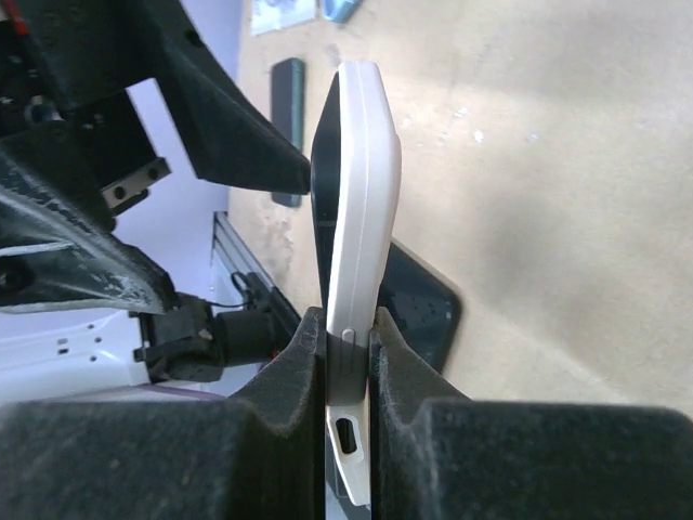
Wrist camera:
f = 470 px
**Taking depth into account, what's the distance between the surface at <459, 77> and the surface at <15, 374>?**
0.436 m

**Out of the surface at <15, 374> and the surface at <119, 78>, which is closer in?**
The surface at <119, 78>

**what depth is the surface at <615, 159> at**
0.198 m

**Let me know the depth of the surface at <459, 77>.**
0.277 m

